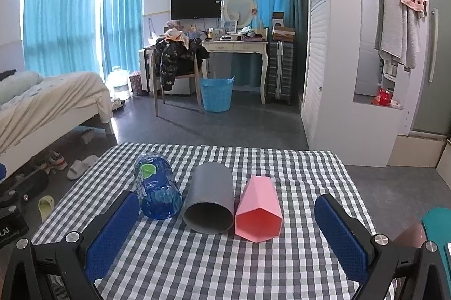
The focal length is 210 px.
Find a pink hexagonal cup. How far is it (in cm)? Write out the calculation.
Location: (259, 218)
Endpoints: (237, 208), (280, 209)
Size in pixels = √((280 − 237)² + (209 − 208)²) = 43 px
True size ≈ 5.6 cm
Distance from the camera = focal length × true size ÷ size in pixels = 210 × 5.6 ÷ 43 = 27.3 cm
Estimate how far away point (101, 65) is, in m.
3.154
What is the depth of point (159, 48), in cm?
167.8
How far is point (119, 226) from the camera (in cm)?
8.1
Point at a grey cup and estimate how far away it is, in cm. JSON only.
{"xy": [207, 210], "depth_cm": 31.8}
